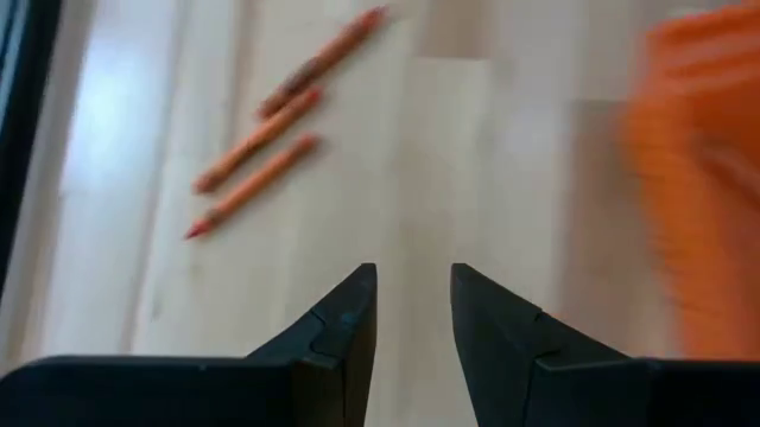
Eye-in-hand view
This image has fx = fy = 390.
The orange crayon at [278, 165] fixed: must the gripper move left to align with it? Answer: Yes.
which way does the orange crayon at [278, 165] need to move to get to the orange basket at [719, 71]? left or right? Answer: right
Which way in the image, up or down, should the robot move the orange crayon at [278, 165] to put it at the orange basket at [719, 71]? Answer: up
